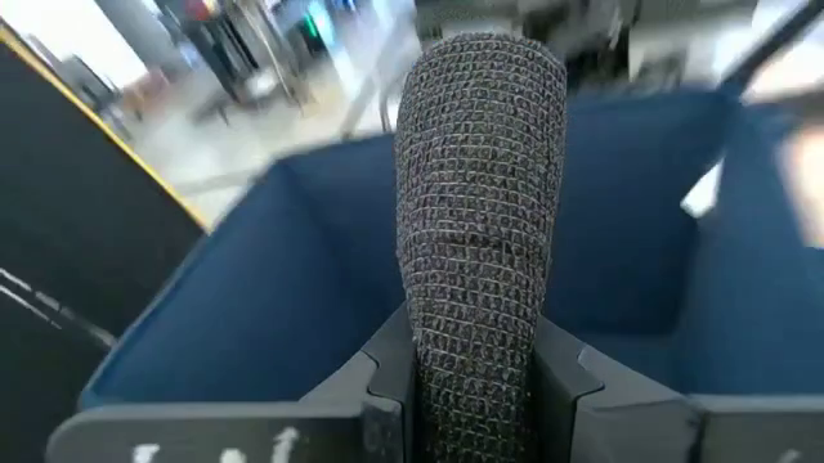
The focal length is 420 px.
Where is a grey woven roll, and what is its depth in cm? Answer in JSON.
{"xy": [479, 193], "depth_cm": 7.9}
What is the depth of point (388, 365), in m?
0.068
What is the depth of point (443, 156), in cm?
8.2
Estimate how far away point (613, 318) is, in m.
0.409
